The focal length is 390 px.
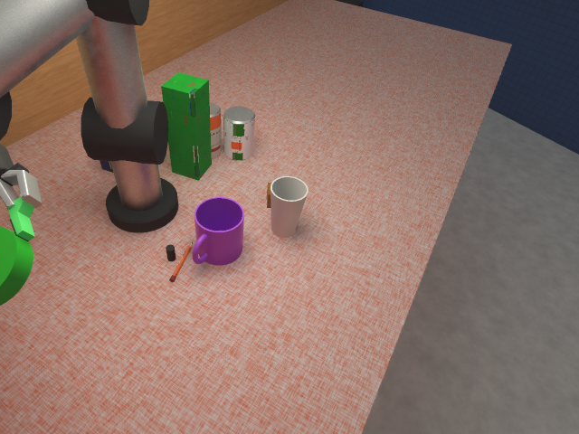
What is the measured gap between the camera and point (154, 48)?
1.193 m

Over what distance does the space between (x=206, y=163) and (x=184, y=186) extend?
0.079m

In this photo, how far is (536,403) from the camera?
4.598 feet

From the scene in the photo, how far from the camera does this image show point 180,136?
0.812m

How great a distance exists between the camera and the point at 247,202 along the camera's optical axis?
0.854 metres

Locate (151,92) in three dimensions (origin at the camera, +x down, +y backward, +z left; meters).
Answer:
(-0.370, -1.133, 0.411)

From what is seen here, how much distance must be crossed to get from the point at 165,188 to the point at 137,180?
0.108m

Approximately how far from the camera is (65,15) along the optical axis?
459 millimetres

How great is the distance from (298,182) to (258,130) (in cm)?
35.4

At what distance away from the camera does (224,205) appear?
0.733 meters

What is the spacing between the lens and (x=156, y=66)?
1236 mm

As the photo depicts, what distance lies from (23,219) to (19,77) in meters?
0.243

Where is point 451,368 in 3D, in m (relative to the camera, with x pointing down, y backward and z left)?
(0.540, -1.451, -0.574)

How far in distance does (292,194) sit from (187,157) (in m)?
0.254

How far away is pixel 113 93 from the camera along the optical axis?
1.868ft

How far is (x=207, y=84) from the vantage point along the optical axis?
0.778 metres

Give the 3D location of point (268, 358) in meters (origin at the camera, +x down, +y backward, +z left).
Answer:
(0.221, -0.613, 0.035)

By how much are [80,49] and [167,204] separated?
32.3 cm
